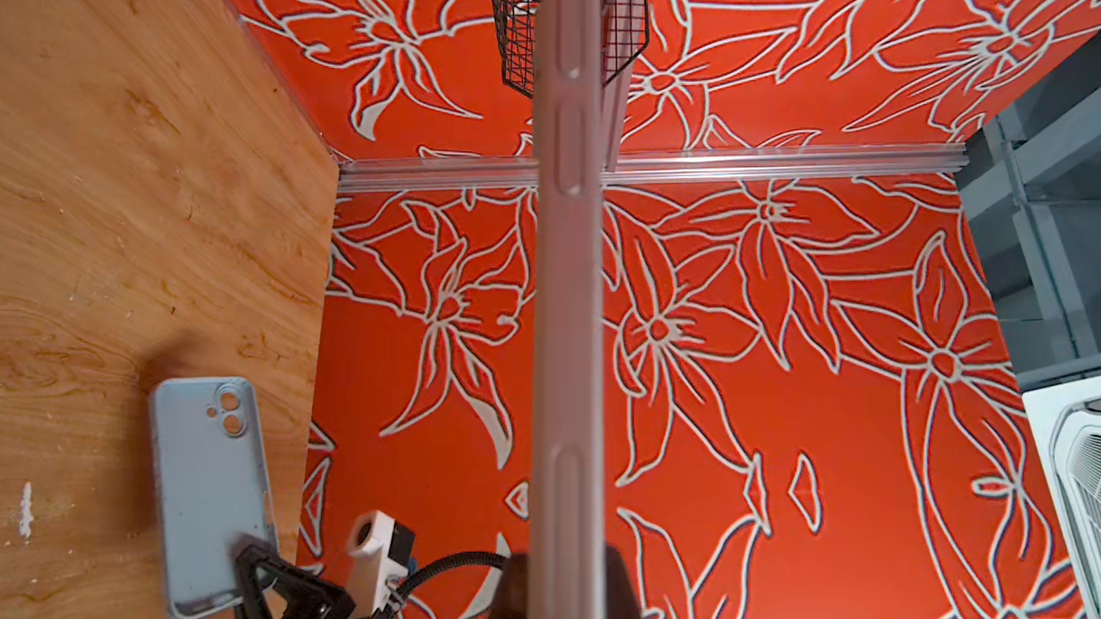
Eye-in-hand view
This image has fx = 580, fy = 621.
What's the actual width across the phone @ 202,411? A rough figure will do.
approximately 8 cm
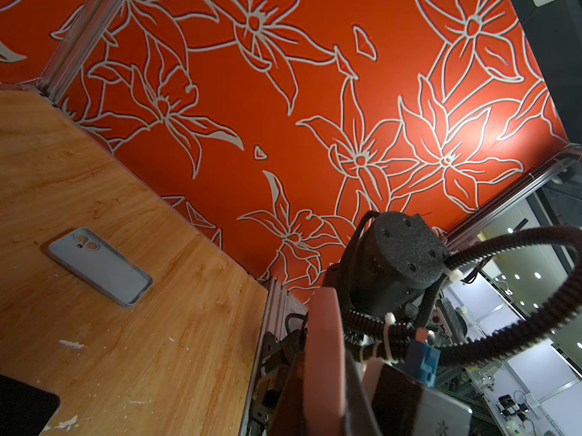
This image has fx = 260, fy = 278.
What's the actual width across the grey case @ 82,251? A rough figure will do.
approximately 8 cm
